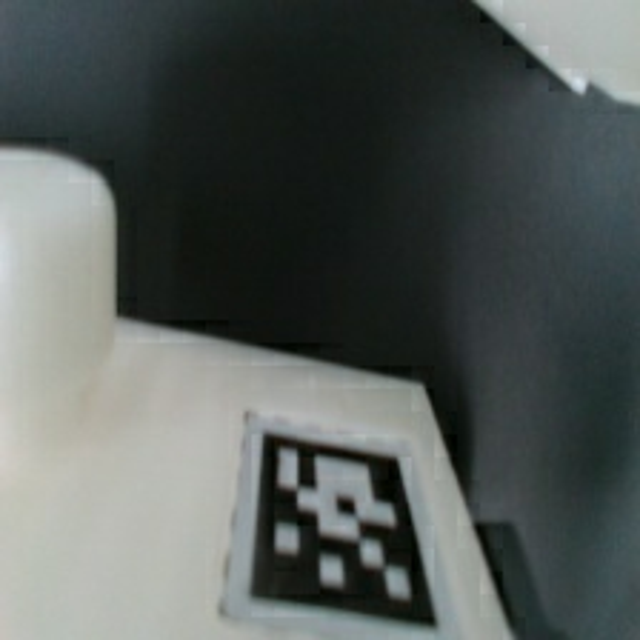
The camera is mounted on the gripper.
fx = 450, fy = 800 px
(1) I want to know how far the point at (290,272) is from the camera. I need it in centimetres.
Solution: 7.7 centimeters
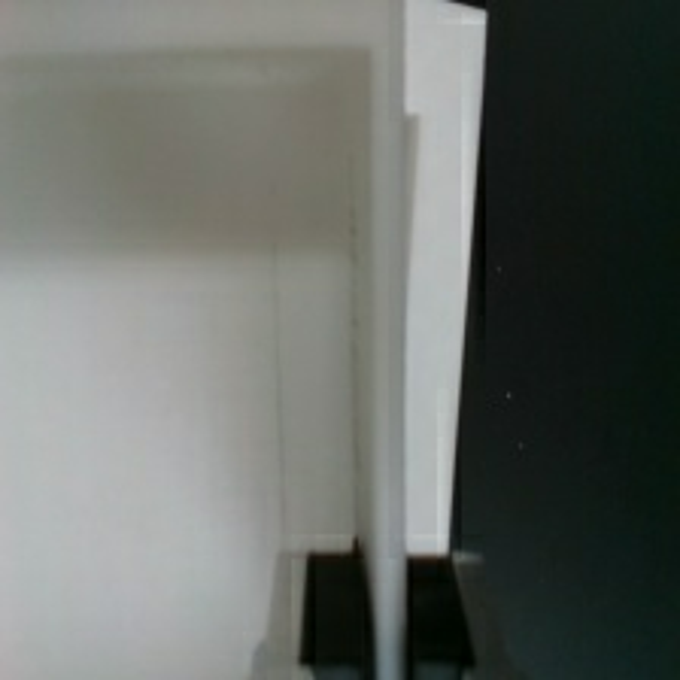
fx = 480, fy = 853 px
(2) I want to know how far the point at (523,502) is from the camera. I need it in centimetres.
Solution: 20.3 centimeters
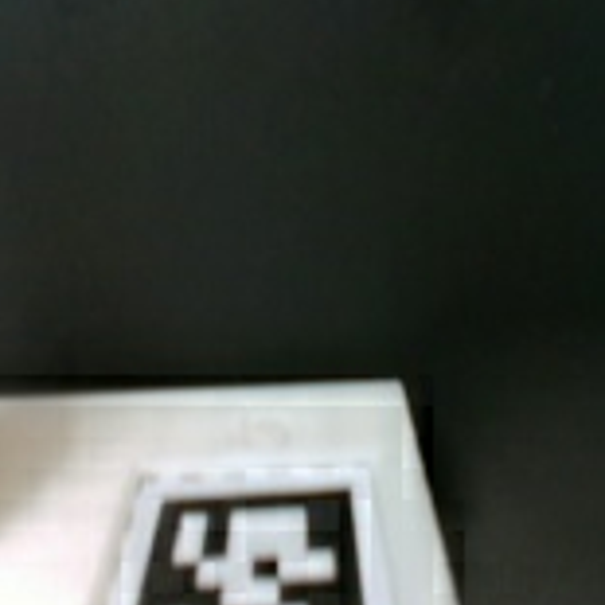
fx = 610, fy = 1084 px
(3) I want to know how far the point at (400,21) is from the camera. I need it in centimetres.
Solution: 8.0 centimeters
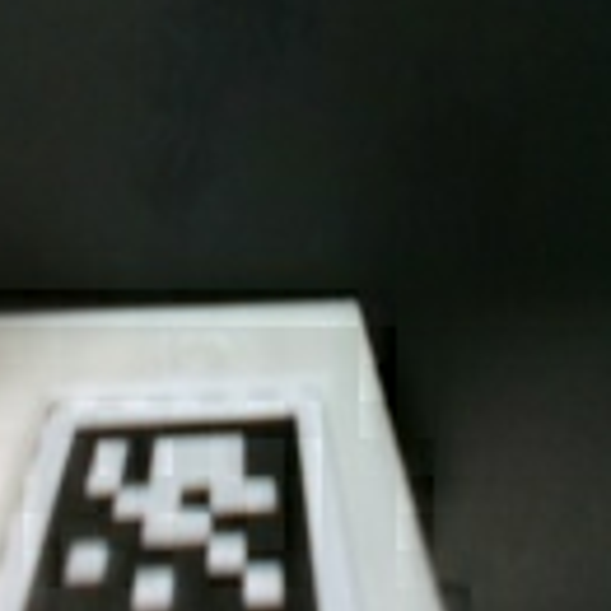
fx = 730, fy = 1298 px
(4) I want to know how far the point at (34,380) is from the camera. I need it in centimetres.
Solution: 7.4 centimeters
